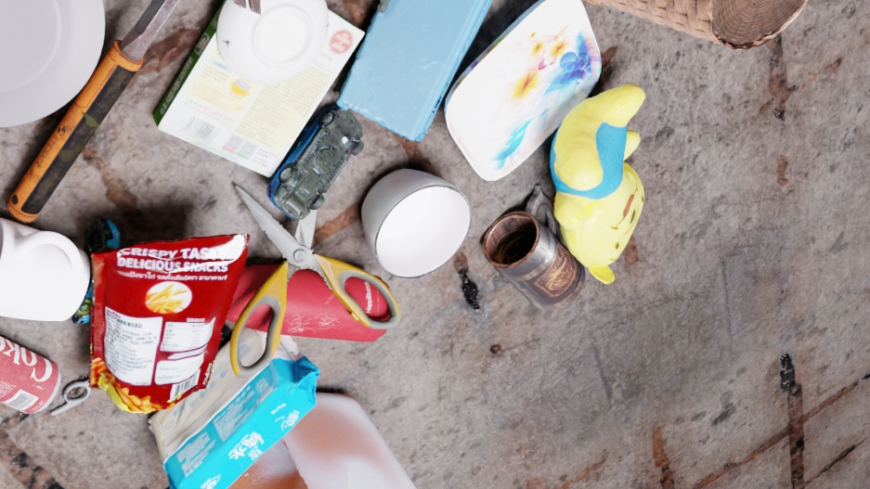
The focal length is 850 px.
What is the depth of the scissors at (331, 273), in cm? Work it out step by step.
Edge pixels: (235, 315), (399, 315)
True span across the view ≈ 16.4 cm
Apparent span = 399 − 235 = 164 px
Distance = focal length × true span ÷ apparent span = 850 × 16.4 ÷ 164 = 85.0 cm
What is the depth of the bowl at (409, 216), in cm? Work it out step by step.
Edge pixels: (361, 220), (470, 220)
True span across the view ≈ 11.6 cm
Apparent span = 470 − 361 = 109 px
Distance = focal length × true span ÷ apparent span = 850 × 11.6 ÷ 109 = 90.5 cm
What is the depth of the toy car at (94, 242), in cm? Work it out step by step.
Edge pixels: (103, 218), (87, 323)
True span across the view ≈ 10.0 cm
Apparent span = √((103 − 87)² + (323 − 218)²) = 106 px
Distance = focal length × true span ÷ apparent span = 850 × 10.0 ÷ 106 = 80.2 cm
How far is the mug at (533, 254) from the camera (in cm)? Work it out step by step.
Edge pixels: (504, 213), (575, 296)
True span across the view ≈ 13.0 cm
Apparent span = √((575 − 504)² + (296 − 213)²) = 109 px
Distance = focal length × true span ÷ apparent span = 850 × 13.0 ÷ 109 = 101.4 cm
